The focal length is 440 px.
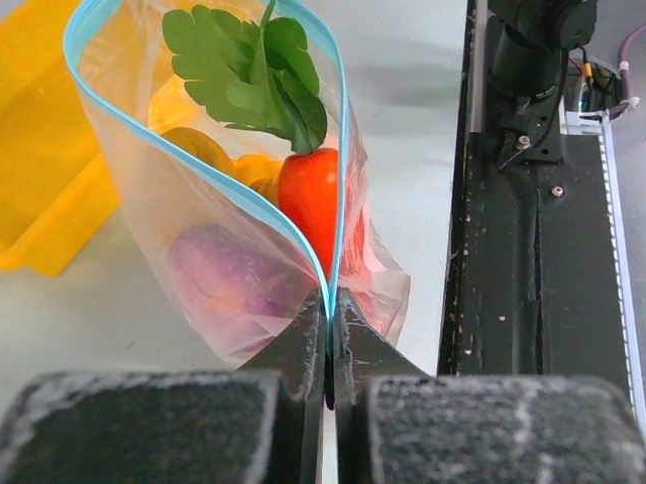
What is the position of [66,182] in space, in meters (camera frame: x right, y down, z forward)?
(-0.258, -0.060, 0.442)

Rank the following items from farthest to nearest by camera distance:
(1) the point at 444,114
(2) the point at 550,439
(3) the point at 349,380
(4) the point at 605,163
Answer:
(1) the point at 444,114
(4) the point at 605,163
(3) the point at 349,380
(2) the point at 550,439

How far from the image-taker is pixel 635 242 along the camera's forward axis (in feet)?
1.14

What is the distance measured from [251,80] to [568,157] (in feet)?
1.10

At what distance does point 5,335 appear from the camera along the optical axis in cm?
37.2

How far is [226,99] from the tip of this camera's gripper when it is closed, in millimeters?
88

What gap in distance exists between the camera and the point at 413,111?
43.9 centimetres

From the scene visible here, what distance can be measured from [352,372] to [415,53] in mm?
472

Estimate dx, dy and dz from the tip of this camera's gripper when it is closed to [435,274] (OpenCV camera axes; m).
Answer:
(0.090, 0.008, 0.207)

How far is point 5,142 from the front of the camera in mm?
477

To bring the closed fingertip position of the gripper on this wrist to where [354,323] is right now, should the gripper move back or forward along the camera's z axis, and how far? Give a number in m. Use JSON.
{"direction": "back", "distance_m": 0.041}

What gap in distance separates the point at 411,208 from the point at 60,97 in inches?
16.46

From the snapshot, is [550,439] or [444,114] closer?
[550,439]

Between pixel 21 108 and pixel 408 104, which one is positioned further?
pixel 21 108

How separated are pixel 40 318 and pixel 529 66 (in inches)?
18.94

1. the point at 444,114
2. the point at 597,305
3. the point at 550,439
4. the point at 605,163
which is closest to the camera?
the point at 550,439

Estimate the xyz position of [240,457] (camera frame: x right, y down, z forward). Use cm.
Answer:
(-0.6, 1.5, 3.1)

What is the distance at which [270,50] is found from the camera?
0.16 metres

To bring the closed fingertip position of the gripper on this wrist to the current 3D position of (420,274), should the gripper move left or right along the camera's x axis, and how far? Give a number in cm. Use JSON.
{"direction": "right", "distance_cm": 7.7}

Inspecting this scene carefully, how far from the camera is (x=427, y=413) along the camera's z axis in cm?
3.2

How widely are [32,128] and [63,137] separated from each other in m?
0.04

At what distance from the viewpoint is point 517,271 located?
346 millimetres

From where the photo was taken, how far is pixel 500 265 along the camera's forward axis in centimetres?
35.0

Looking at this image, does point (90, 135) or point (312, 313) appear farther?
point (90, 135)

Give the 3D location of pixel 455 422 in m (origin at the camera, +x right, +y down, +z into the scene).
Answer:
(0.010, 0.013, 0.031)

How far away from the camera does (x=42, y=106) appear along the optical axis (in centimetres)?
49.7

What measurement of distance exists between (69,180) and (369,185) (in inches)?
11.88
